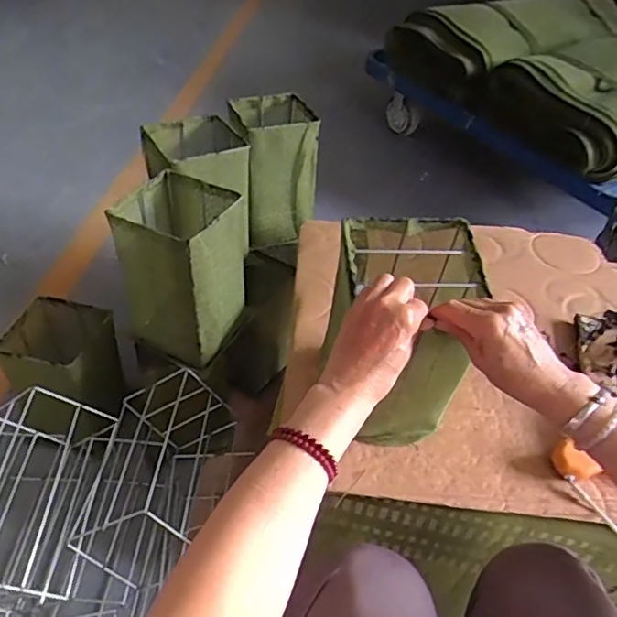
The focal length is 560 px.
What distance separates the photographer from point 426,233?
612 millimetres

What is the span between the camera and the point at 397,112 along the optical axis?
1909mm

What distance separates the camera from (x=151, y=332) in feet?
2.851

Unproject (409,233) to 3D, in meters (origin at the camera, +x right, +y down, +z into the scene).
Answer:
(0.112, -0.082, 0.612)

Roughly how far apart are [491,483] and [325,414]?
1.110 ft

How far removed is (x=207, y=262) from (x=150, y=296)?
11.3 centimetres

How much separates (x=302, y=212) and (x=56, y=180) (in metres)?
1.009

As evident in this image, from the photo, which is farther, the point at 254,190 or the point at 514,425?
the point at 254,190

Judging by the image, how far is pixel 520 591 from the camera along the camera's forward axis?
0.463 meters

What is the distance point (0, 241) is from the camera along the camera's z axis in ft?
4.700

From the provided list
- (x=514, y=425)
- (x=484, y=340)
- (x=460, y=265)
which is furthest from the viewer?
(x=514, y=425)

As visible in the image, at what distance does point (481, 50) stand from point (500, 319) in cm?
141.0

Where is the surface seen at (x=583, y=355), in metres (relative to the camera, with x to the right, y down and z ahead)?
(0.398, 0.068, 0.803)

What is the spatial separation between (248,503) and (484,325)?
0.809 ft

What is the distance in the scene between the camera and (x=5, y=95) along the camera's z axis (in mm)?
1892

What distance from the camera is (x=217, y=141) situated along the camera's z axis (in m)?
0.968

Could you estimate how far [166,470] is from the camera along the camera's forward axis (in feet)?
3.091

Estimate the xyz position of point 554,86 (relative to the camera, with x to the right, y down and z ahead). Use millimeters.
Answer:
(644, -581, 1454)

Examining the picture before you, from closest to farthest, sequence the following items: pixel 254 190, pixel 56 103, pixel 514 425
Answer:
pixel 514 425 < pixel 254 190 < pixel 56 103

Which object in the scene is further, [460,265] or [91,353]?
[91,353]

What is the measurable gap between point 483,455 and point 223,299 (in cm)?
43.1

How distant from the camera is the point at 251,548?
1.160 ft

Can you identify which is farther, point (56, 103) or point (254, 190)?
point (56, 103)
